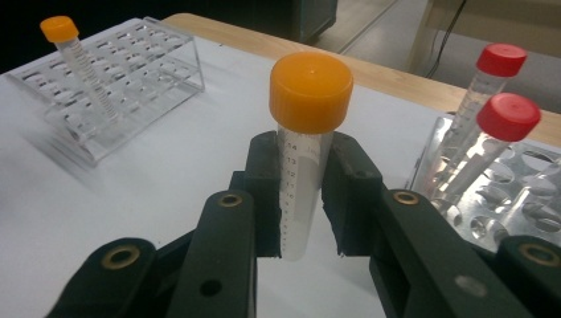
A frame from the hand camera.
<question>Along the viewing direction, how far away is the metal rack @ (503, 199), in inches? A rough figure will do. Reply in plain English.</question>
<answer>6 inches.</answer>
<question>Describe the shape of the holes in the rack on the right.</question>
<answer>The holes are round.</answer>
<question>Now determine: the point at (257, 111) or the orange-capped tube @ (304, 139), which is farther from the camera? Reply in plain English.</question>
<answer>I think the point at (257, 111).</answer>
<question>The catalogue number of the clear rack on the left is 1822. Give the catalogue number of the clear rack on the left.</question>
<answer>1822</answer>
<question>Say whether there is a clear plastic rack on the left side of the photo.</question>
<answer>Yes, there is.</answer>
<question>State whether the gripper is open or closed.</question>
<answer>Closed around a tube.</answer>
